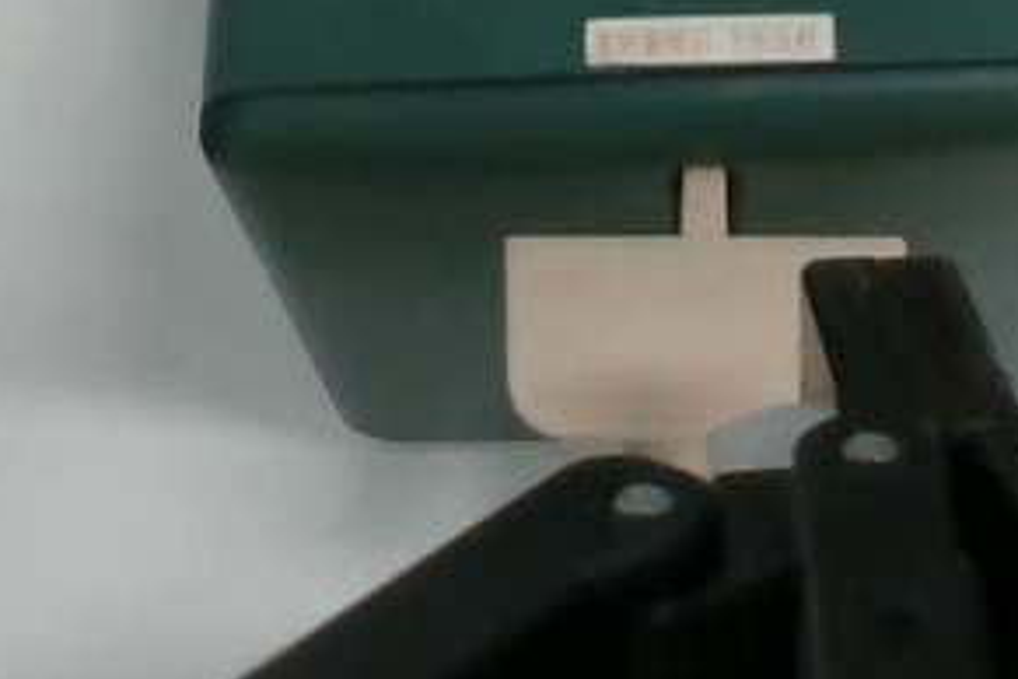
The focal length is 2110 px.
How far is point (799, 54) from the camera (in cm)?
25.5
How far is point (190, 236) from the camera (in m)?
0.421
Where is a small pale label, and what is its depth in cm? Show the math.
Location: (736, 40)
Endpoints: (585, 44), (833, 38)
Size in pixels = sqrt((833 - 585)^2 + (44 - 38)^2) = 248 px
Actual size: about 3.0 cm
Depth = focal length * actual size / size in pixels = 2110 * 3.0 / 248 = 25.5 cm
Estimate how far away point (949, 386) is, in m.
0.166
